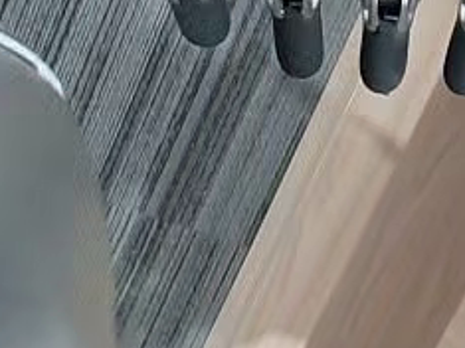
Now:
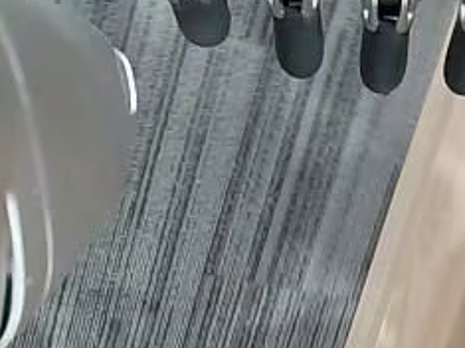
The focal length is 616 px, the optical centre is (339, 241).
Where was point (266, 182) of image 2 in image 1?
[168, 117]
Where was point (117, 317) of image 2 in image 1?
out of view
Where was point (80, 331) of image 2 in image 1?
out of view
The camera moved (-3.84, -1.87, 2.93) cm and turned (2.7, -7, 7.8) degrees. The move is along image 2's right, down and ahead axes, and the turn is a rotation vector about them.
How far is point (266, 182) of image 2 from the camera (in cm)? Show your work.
Match in image 1: (168, 117)
Lens distortion: small
With the camera's turn undone = (168, 117) rotated by (-2.7, 7, -7.8) degrees = (235, 168)
Disparity in x = 235 − 266 = -31 px
Pixels from centre = 235 − 339 = -104 px
Depth = (focal length × move right − pixels from centre × move ahead) / disparity = (616 × (-3.84) − (-104) × 2.93) / (-31) = (-2365.44 − (-304.72)) / (-31) = -2060.72 / (-31) = 66.5 cm
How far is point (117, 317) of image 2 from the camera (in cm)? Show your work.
Match in image 1: out of view, so can't triangulate
Depth ≈ 64.2 cm
